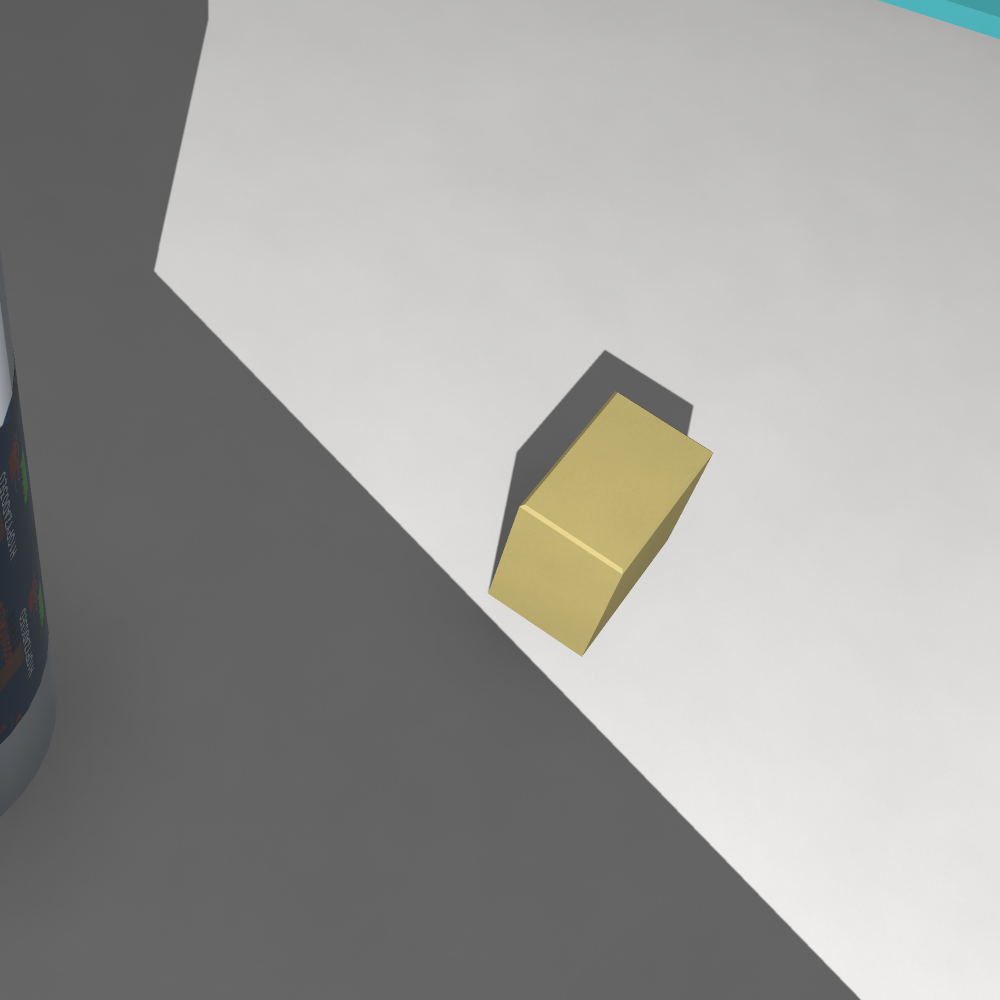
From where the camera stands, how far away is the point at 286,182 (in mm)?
562

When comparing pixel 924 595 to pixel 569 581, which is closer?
pixel 569 581

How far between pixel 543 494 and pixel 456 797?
0.092 metres

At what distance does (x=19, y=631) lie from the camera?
357 mm

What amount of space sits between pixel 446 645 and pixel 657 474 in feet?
0.276

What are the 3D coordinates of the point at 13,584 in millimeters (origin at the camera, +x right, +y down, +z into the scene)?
(-110, 19, 340)

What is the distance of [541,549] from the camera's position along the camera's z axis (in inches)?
17.53

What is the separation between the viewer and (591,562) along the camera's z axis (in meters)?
0.435

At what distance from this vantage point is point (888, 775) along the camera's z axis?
0.471 meters

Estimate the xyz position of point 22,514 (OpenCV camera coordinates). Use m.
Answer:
(-0.105, 0.003, 0.333)

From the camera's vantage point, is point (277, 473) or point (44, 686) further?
point (277, 473)

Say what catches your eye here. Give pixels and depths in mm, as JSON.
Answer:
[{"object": "block", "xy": [597, 522], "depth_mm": 438}]

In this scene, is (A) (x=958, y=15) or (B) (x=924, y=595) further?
(A) (x=958, y=15)

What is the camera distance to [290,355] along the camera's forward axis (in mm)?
518

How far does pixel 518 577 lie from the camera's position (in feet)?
1.517

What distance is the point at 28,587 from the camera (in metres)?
0.354

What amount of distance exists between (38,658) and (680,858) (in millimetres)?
192

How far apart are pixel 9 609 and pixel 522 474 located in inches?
8.12
